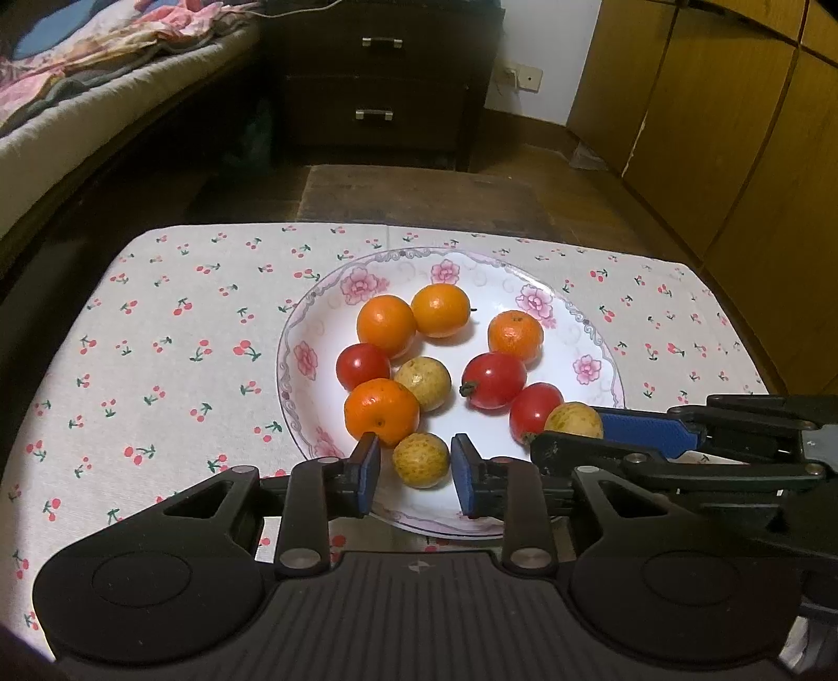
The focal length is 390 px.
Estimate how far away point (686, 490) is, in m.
0.09
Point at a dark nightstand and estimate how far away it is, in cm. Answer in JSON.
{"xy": [376, 81], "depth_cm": 77.3}
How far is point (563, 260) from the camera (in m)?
0.31
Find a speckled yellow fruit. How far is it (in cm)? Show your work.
Location: (426, 376)
Opposite edges: (408, 360), (444, 401)
Size in the image = √((444 − 408)² + (401 − 360)²) = 55 px
Real size ≈ 2.7 cm
Distance from the camera = focal length × real size ÷ size in the image = 390 × 2.7 ÷ 55 = 19.1 cm
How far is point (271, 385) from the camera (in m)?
0.21
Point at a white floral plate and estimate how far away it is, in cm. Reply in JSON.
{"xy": [577, 362], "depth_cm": 22.3}
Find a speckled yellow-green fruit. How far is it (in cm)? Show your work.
Location: (420, 457)
Opposite edges: (420, 433), (420, 488)
Size in the image = 488 − 433 = 55 px
Real size ≈ 2.4 cm
Distance from the camera = focal length × real size ÷ size in the image = 390 × 2.4 ÷ 55 = 17.0 cm
